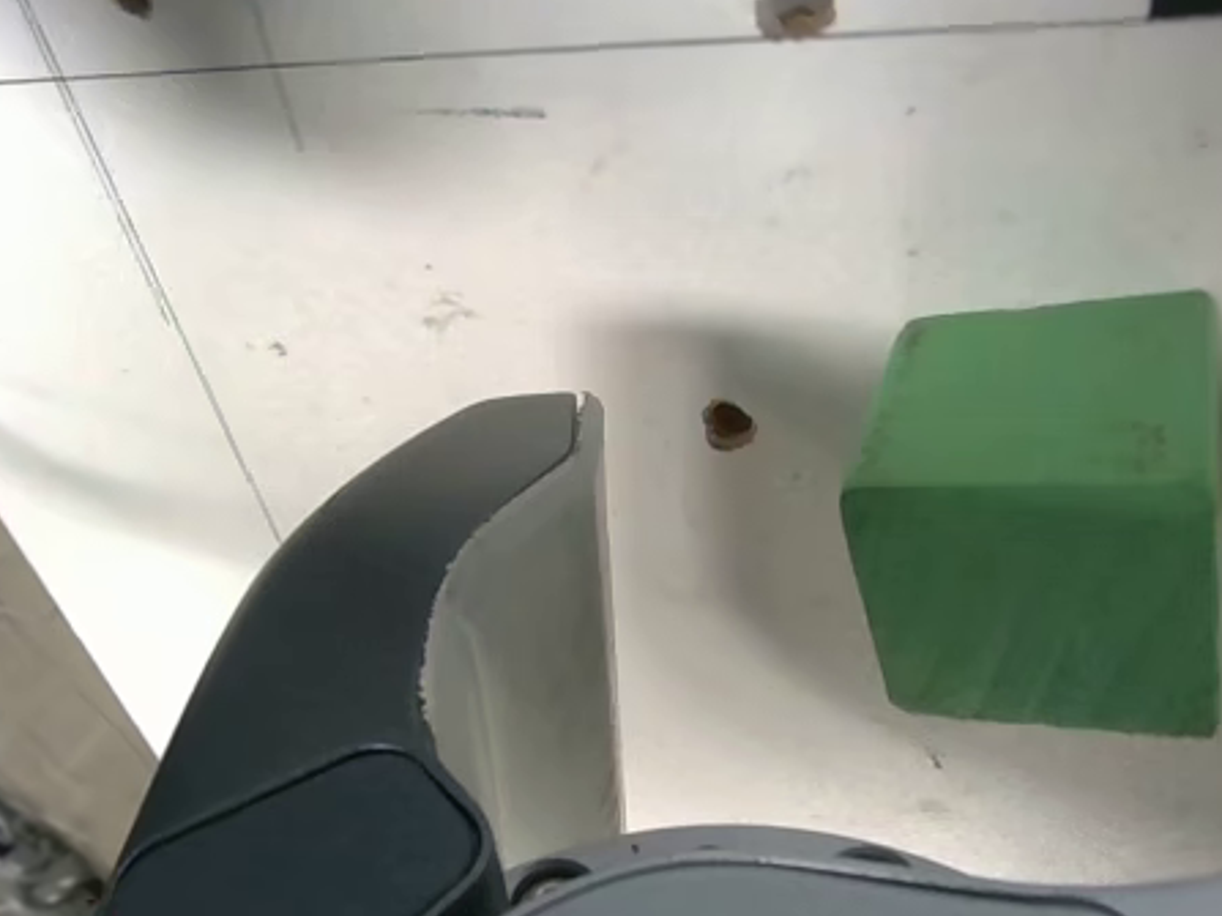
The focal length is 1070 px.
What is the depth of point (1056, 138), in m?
0.132
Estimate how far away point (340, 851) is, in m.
0.068
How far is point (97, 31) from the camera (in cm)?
18.2
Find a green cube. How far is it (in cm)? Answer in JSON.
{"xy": [1032, 485], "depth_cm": 12.0}
